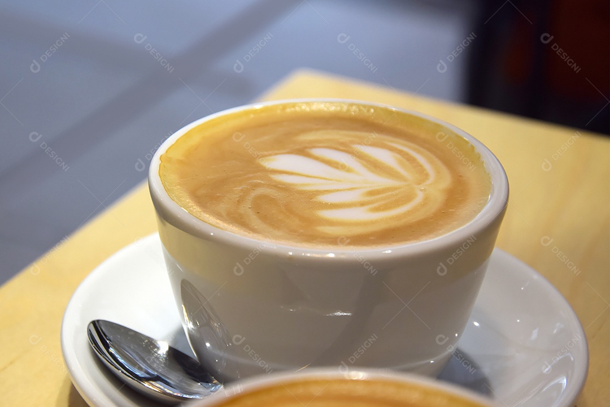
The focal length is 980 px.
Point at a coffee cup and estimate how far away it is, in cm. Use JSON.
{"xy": [325, 236], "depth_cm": 28.2}
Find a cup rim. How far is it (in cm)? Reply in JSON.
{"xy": [334, 251], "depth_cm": 26.6}
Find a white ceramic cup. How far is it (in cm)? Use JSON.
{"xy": [325, 287], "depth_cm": 26.9}
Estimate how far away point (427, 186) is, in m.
0.32
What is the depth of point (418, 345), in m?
0.29
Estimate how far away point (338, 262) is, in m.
0.26
